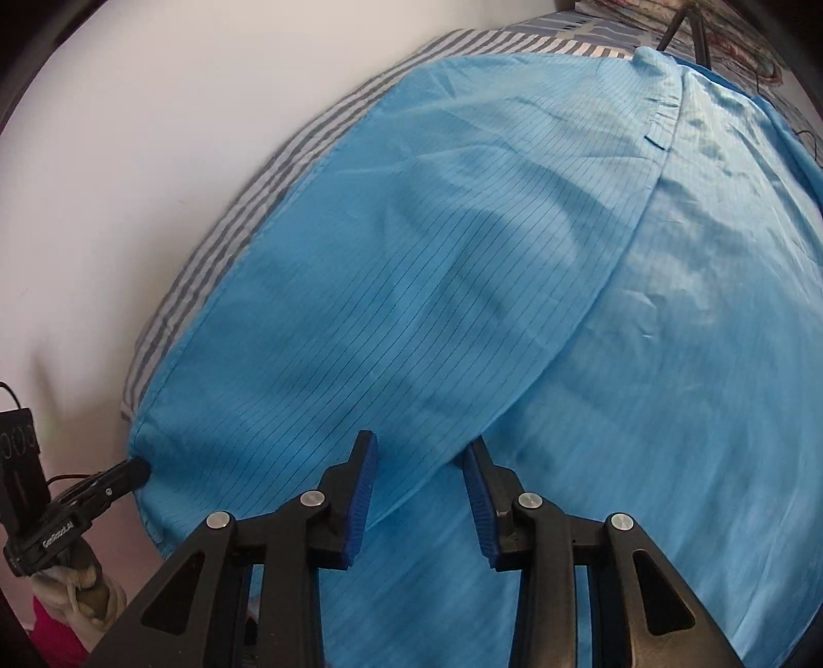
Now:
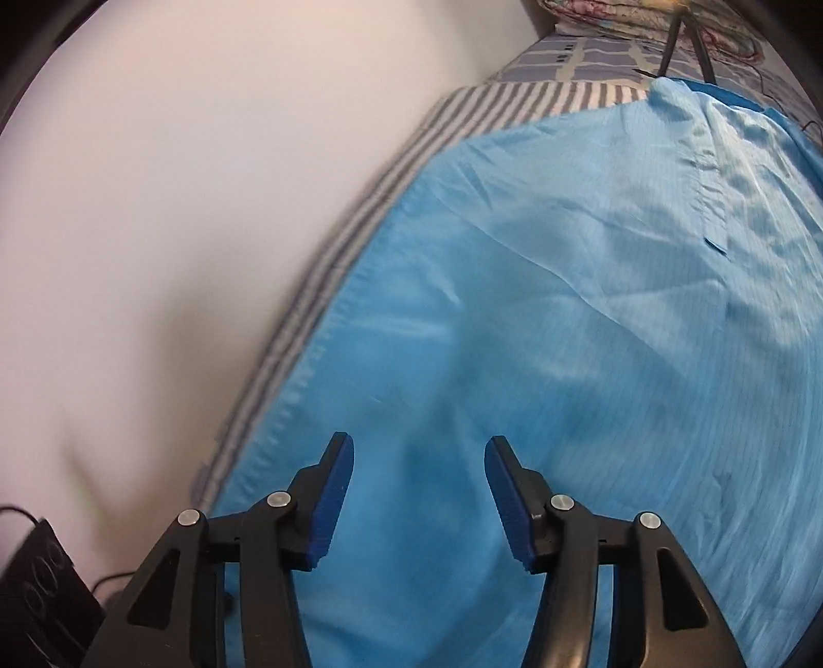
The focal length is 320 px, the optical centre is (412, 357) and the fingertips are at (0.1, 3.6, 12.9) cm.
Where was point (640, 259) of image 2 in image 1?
[579, 139]
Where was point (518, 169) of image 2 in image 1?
[487, 81]
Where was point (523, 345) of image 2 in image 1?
[457, 171]
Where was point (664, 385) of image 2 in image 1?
[587, 211]
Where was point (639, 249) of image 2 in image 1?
[580, 133]
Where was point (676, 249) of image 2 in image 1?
[615, 137]
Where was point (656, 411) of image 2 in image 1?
[580, 227]
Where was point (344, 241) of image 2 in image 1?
[325, 120]
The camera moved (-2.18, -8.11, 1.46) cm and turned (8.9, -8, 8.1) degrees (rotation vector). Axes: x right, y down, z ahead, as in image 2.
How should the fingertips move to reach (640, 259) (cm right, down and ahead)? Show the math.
Same point in image 1: (579, 139)
Lens distortion: too large to triangulate
Estimated depth ≈ 14.6 cm
Right of the camera ≈ 13.5 cm
Down from the camera ≈ -5.8 cm
From the fingertips = (right, down, depth) − fingertips = (13.5, -5.8, 14.6) − (0.1, 3.6, 12.9) = (13.4, -9.4, 1.7) cm
Would closing now pinch that exact spot? no
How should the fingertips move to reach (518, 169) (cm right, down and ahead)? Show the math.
Same point in image 1: (487, 81)
Lens distortion: too large to triangulate
Estimated depth ≈ 23.3 cm
Right of the camera ≈ 9.3 cm
Down from the camera ≈ -16.5 cm
From the fingertips = (right, down, depth) − fingertips = (9.3, -16.5, 23.3) − (0.1, 3.6, 12.9) = (9.2, -20.1, 10.4) cm
Would closing now pinch that exact spot? no
